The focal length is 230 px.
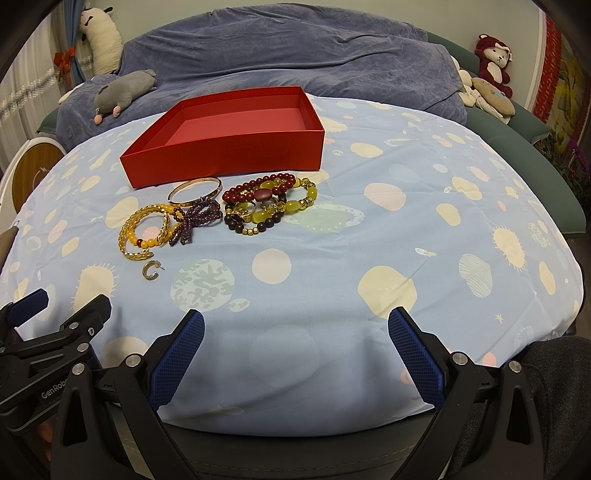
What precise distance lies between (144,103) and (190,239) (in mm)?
1081

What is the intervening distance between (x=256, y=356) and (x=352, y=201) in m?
0.17

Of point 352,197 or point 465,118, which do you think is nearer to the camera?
point 352,197

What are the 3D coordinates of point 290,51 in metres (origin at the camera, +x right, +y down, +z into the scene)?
(-0.036, -1.091, 0.922)

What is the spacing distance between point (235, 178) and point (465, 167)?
364 millimetres

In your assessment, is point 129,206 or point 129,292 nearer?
point 129,292

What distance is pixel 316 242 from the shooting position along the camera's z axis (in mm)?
187

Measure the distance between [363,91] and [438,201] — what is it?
0.85m

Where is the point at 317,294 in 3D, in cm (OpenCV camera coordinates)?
(1.4, 3.2, 15.8)

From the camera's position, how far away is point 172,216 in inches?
8.05

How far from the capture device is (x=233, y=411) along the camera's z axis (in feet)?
0.35

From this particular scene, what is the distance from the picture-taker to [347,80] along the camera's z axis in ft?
2.65

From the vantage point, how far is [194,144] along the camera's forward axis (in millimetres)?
207

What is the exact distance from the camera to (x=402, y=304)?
15.2 cm

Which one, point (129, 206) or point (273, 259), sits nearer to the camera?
point (273, 259)

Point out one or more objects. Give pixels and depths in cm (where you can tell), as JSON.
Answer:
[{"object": "empty red box", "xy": [229, 159], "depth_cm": 22.8}, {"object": "rose-gold bangle", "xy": [195, 190]}, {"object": "small gold hoop earring", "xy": [150, 271]}]

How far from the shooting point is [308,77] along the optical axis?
2.639 feet

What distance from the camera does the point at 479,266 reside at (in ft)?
0.56
